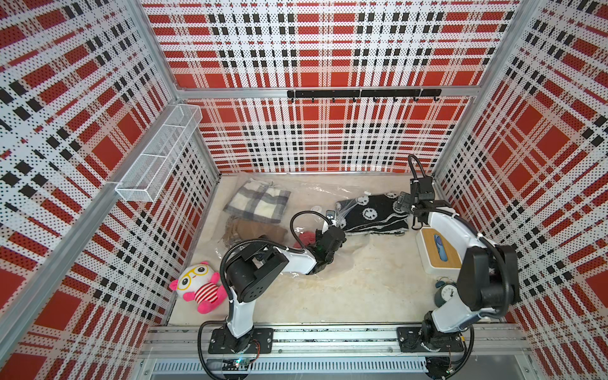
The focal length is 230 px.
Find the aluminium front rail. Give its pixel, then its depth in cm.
(484, 340), 76.5 cm
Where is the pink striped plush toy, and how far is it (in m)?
(198, 283), 0.790 m
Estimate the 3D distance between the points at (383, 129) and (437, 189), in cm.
43.2
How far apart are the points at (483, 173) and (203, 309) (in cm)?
114.8
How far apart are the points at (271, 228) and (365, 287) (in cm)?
43.7
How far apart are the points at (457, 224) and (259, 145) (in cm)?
91.7
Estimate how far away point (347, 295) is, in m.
0.86
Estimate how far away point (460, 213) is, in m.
1.08
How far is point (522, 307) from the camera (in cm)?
76.6
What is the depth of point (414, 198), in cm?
72.5
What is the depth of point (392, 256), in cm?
94.8
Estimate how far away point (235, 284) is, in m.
0.50
